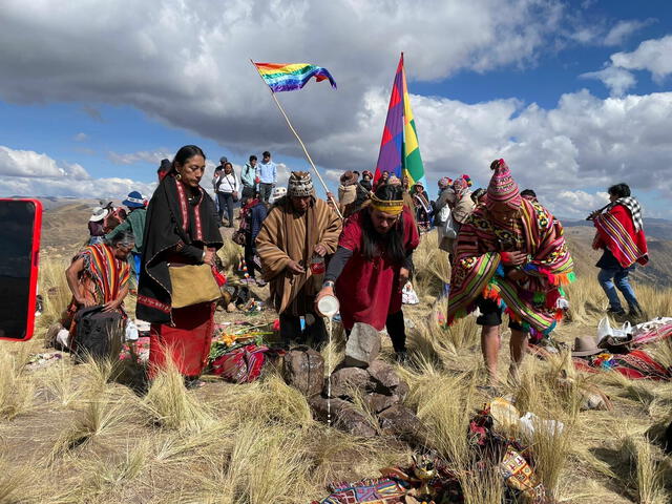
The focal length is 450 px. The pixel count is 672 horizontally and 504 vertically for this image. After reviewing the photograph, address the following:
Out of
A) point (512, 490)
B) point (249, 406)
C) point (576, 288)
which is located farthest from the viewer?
point (576, 288)

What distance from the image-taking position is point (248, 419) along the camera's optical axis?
3.01 meters

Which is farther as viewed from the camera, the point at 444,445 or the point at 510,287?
the point at 510,287

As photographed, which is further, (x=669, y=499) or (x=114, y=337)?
(x=114, y=337)

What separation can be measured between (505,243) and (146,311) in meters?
2.66

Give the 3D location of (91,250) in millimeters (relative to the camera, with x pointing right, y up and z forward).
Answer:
(-2317, 15, 4297)

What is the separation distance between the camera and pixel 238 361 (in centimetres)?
391

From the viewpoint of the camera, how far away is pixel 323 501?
2123 millimetres

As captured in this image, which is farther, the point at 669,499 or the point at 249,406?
the point at 249,406

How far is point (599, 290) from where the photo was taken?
25.2 ft

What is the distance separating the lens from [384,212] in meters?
3.42

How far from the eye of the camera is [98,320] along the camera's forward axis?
4.15 m

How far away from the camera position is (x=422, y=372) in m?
4.03

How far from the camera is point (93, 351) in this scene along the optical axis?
407 centimetres

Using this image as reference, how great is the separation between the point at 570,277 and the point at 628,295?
3.89 metres

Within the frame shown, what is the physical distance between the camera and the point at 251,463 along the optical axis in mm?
2400

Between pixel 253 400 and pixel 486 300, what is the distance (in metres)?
1.89

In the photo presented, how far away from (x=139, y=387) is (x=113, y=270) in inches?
51.1

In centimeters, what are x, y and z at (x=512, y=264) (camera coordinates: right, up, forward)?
(127, -9, 326)

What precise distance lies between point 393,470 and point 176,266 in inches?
80.3

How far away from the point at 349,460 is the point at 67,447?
5.44 feet

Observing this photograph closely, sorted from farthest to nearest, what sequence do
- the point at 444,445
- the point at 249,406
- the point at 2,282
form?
the point at 249,406 > the point at 444,445 > the point at 2,282

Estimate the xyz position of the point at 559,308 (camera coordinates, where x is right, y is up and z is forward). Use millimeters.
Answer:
(1725, -434, 3500)
